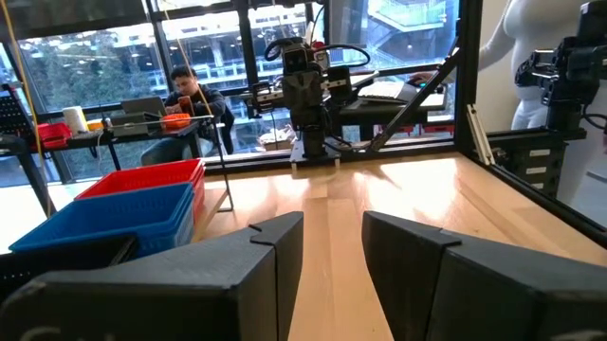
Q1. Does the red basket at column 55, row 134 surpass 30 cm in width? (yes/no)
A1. no

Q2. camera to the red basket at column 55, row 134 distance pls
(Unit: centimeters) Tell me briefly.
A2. 171.7 cm or so.

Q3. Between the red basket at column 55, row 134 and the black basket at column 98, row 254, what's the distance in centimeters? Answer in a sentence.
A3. They're about 185.6 cm apart.

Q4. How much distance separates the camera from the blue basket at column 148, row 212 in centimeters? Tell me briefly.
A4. 44.6 cm from the camera.

